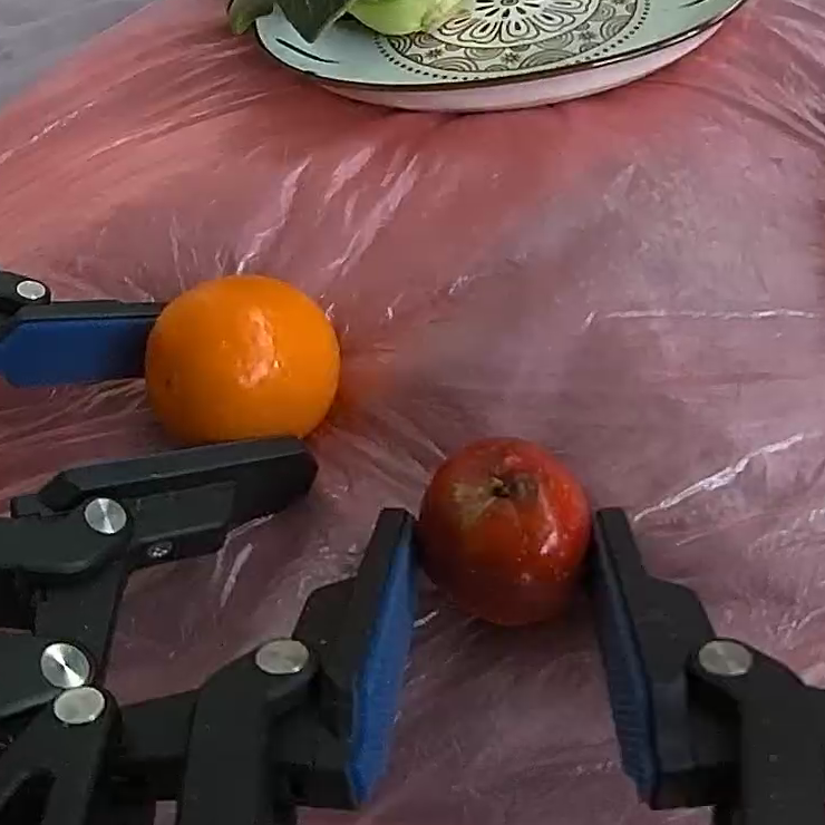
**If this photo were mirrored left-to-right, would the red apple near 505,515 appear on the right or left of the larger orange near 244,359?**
left

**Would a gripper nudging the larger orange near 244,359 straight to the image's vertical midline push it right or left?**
right

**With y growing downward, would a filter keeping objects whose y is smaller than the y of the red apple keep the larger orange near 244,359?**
yes

